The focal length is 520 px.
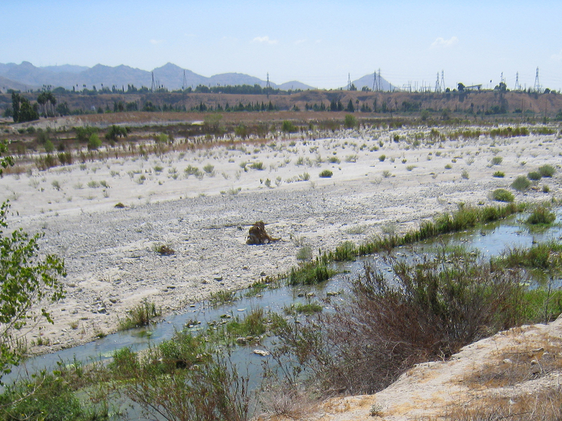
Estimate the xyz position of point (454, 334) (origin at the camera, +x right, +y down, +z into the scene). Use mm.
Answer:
(2276, 1627, 6493)

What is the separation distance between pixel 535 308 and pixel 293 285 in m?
5.13

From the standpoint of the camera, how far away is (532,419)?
3526 mm

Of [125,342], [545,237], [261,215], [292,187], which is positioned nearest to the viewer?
[125,342]

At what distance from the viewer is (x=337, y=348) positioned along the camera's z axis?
672cm

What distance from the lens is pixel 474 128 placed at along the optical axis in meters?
57.3

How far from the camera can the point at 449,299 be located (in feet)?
21.6

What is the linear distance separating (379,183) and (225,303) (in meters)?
14.8

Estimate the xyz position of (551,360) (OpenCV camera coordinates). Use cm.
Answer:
(280, 157, 500)

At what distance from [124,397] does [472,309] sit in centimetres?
456

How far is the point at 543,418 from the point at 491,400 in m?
0.71

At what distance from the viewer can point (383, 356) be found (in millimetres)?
6222

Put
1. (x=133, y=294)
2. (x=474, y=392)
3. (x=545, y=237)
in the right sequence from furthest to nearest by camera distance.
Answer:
(x=545, y=237)
(x=133, y=294)
(x=474, y=392)

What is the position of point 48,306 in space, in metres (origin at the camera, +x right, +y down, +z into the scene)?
(-4.16, 1.75, 10.27)

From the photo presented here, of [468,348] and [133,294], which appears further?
[133,294]

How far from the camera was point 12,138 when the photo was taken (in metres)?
45.7

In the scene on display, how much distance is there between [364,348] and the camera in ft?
20.9

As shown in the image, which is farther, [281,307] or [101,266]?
[101,266]

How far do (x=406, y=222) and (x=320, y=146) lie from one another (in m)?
24.5

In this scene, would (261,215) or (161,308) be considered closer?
(161,308)

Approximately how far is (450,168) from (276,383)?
23.7 meters

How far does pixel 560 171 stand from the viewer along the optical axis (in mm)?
26141

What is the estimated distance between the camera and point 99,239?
15.3 m
